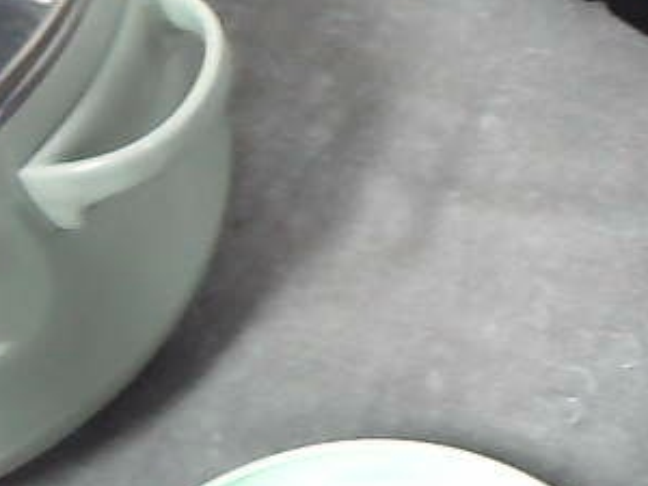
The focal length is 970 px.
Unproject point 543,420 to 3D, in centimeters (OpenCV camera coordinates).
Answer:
(7.4, 6.0, 32.1)

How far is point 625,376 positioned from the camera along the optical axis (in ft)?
1.063

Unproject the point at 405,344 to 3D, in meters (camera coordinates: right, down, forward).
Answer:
(0.029, 0.036, 0.347)

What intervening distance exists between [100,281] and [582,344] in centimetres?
16.1

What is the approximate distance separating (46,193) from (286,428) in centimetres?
12.1

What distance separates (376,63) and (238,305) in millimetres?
128

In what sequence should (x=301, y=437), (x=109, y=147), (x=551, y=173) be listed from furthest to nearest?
(x=551, y=173), (x=301, y=437), (x=109, y=147)

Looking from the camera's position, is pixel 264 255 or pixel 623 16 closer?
pixel 264 255

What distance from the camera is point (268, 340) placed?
35.9 centimetres

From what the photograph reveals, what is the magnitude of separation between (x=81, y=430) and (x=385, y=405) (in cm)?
10.7

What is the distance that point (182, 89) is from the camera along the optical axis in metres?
0.308

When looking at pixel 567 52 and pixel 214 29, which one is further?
pixel 567 52

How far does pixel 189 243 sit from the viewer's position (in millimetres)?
328

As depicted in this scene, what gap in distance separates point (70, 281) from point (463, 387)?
133 millimetres

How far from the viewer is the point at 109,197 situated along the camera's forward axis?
282mm

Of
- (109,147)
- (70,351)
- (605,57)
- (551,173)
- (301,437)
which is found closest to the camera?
(109,147)

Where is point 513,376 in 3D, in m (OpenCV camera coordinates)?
(0.065, 0.046, 0.332)

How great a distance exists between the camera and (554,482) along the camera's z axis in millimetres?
308

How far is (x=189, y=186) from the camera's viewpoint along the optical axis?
32.0cm

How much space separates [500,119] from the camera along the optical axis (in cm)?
39.9

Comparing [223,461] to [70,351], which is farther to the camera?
[223,461]

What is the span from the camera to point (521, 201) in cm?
37.4

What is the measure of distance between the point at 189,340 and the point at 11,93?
0.134 metres
